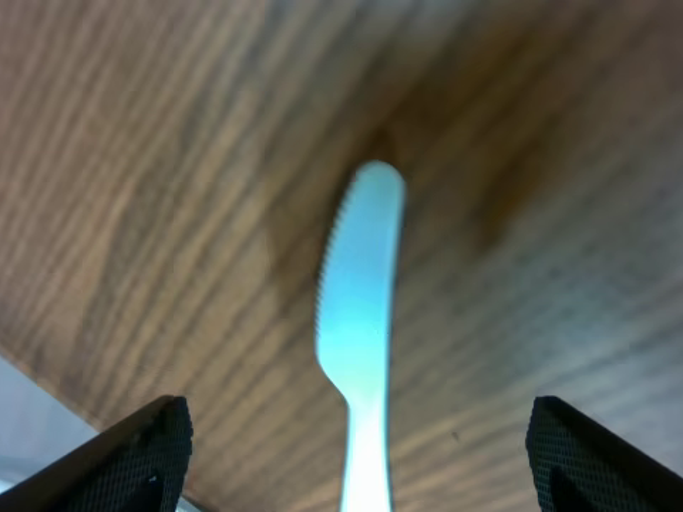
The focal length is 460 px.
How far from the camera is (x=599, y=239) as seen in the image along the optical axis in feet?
0.37

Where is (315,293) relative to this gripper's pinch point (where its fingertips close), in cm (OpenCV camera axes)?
(-1.0, -2.3, 4.6)

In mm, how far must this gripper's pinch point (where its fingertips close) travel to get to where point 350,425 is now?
70

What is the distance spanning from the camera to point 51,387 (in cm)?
19.4

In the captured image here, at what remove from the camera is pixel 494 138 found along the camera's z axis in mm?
108

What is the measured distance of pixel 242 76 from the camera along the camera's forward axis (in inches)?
4.61

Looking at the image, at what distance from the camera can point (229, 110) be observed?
0.12m

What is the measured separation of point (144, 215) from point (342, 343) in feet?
0.24

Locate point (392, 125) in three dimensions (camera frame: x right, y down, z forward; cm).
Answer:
(1.3, -3.2, 11.3)

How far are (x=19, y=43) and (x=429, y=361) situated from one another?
14.9cm

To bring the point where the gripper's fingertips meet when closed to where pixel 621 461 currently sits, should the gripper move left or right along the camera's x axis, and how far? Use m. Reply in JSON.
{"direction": "right", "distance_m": 0.038}

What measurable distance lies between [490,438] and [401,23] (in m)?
0.12

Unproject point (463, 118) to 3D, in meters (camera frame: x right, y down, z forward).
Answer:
(0.029, -0.033, 0.108)

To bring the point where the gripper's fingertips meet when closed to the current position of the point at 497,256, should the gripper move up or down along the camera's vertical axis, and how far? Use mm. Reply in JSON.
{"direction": "up", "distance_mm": 34}

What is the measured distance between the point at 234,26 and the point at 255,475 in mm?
163

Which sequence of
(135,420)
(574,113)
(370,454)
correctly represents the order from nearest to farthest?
1. (135,420)
2. (574,113)
3. (370,454)

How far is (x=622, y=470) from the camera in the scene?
62 millimetres

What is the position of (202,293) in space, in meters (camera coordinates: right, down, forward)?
(-0.045, 0.012, 0.152)

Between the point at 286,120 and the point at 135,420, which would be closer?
the point at 135,420

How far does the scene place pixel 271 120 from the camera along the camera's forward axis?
120 millimetres

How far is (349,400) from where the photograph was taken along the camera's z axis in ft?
0.51

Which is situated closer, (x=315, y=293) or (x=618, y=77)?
(x=618, y=77)

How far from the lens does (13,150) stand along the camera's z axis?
14.6 cm

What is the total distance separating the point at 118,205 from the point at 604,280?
14.1cm

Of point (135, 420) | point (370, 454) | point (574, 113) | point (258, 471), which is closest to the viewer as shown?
point (135, 420)

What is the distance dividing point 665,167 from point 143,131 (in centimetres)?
13.4
